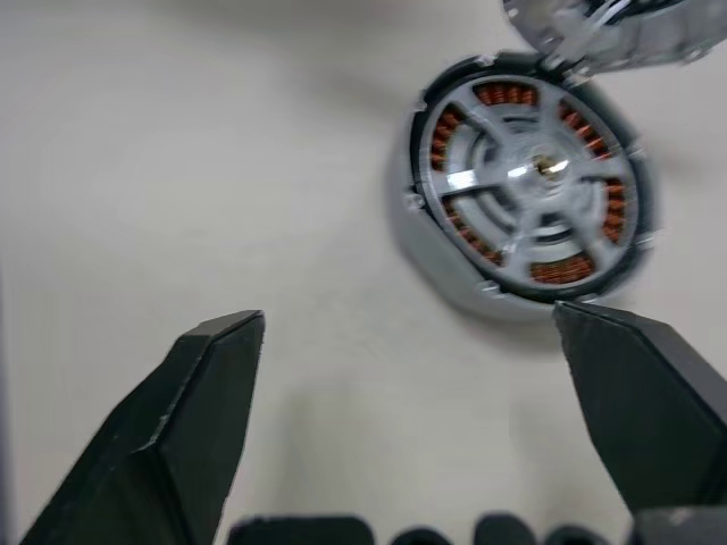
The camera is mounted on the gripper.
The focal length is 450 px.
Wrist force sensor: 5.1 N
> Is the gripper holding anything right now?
No, nothing.
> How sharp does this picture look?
It looks somewhat soft and blurry.
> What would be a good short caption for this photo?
Open gripper near a motor with copper windings
> Measure how far the spot near (x=524, y=181) and the housing near (x=436, y=266) are from each other. (Unit: mm)
Around 42 millimeters, point to point.
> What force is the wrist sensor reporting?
The wrist sensor is reporting a force of 5.1 N.
> What's the depth to the housing near (x=436, y=266)? (Unit: mm)
148 millimeters.
> Next: pixel (x=666, y=477) or the spot near (x=591, y=30), which is closer to the camera?
I'd say pixel (x=666, y=477).
